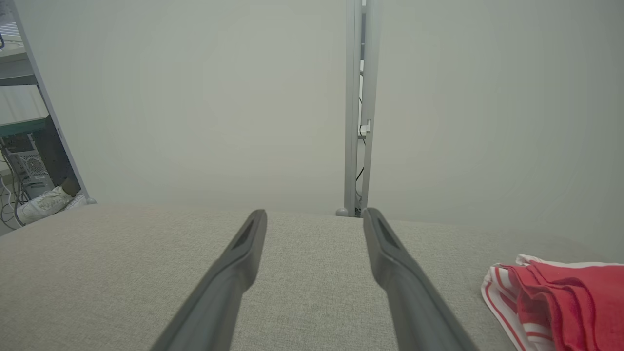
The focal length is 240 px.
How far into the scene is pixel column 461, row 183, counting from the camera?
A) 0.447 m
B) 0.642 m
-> B
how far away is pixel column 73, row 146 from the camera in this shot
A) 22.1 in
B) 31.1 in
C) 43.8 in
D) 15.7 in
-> B
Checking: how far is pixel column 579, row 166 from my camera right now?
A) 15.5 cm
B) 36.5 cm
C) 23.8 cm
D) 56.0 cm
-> D
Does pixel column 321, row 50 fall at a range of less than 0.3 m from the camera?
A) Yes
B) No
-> B
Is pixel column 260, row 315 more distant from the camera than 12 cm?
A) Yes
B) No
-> A
